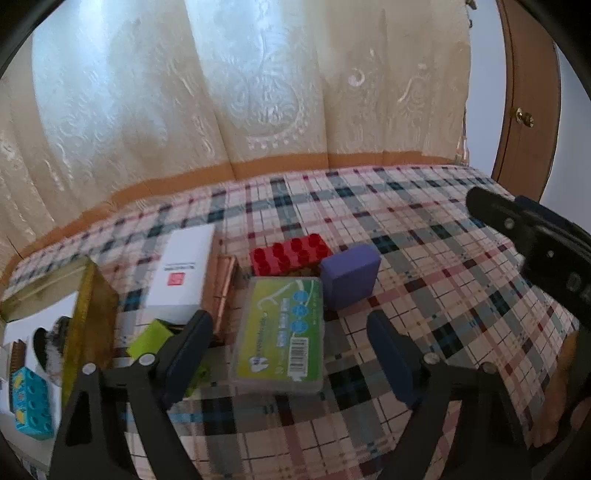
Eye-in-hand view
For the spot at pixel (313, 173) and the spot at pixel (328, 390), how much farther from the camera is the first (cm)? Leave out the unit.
21
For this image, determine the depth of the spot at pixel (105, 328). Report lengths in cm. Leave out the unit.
14
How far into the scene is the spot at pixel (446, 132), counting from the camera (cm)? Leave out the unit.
31
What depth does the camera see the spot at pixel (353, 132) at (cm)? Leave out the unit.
31
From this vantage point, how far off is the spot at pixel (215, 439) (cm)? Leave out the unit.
10
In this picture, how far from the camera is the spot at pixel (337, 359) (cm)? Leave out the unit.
13
